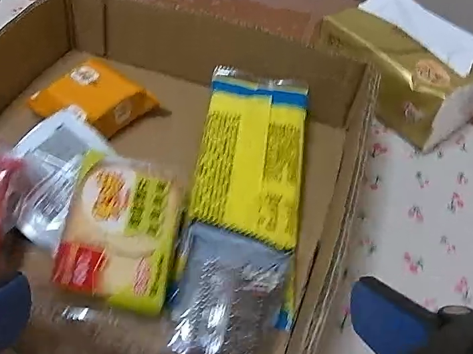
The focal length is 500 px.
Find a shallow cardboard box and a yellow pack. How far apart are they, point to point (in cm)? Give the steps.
Shallow cardboard box: at (170, 49), depth ~ 38.6 cm
Yellow pack: at (248, 170), depth ~ 30.3 cm
Difference in the image plane ~ 10.7 cm
Depth difference = 38.6 - 30.3 = 8.3 cm
Total distance = sqrt(difference in the image plane**2 + depth difference**2) = sqrt(10.7**2 + 8.3**2) = 13.5 cm
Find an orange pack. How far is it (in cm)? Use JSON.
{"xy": [110, 101], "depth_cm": 32.9}
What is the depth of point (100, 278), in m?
0.24
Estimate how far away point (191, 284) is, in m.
0.25
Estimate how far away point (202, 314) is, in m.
0.23
